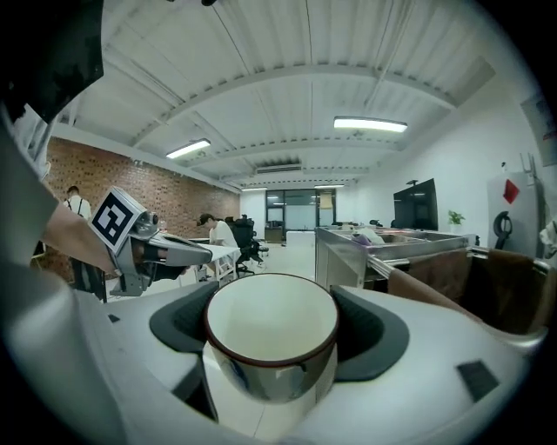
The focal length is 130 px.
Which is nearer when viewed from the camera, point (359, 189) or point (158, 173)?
point (158, 173)

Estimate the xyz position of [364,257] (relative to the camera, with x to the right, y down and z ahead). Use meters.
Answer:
(0.206, 0.083, 0.261)

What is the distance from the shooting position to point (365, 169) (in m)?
3.827

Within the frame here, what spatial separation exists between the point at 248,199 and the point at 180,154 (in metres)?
3.535

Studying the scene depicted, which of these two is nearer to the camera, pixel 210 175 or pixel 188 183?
pixel 188 183

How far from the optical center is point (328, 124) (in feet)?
6.664

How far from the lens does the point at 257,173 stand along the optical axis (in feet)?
12.941

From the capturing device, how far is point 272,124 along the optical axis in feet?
7.047

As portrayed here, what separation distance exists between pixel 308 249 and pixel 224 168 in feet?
13.494

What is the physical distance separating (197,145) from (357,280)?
274.2cm

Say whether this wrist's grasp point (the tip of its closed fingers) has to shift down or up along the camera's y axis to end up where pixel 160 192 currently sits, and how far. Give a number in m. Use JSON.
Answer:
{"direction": "up", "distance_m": 0.777}

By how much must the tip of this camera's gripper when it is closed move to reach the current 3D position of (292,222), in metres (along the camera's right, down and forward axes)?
(0.770, -0.033, 5.239)

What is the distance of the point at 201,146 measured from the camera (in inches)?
78.90

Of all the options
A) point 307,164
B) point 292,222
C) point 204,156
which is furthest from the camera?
point 292,222

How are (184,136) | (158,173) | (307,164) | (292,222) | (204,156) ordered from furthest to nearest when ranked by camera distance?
(292,222) > (307,164) > (204,156) > (158,173) > (184,136)

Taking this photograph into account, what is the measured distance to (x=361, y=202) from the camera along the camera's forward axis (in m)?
4.506

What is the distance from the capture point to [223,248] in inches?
66.09

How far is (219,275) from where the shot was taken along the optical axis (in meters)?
1.394

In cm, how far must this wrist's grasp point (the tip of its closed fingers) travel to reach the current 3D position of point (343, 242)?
38.3

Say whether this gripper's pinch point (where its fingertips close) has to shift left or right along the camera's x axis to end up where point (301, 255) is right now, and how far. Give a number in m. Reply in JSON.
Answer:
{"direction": "right", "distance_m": 0.854}

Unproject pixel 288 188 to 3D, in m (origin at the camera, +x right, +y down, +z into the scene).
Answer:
(0.574, -1.357, 5.189)

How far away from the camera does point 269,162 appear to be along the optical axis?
12.856ft

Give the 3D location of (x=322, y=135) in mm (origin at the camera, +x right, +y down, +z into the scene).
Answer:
(1022, -1840, 2394)

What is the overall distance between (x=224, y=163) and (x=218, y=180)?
1.238m

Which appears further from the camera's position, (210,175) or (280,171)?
(210,175)

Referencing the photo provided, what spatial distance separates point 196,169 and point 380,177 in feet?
18.738

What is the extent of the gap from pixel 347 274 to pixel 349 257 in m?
0.059
